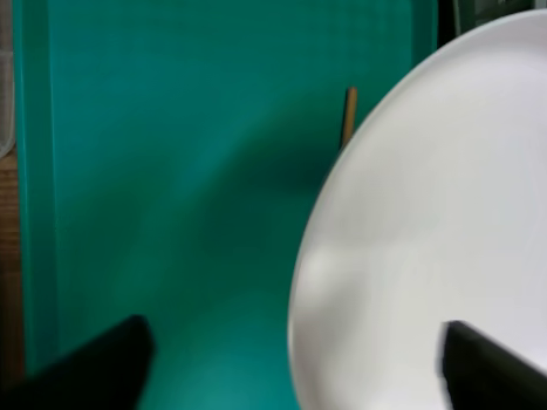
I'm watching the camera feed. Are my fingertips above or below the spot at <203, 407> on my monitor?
above
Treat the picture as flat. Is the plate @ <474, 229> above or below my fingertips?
above
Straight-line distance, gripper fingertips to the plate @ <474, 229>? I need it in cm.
about 8.4 centimetres
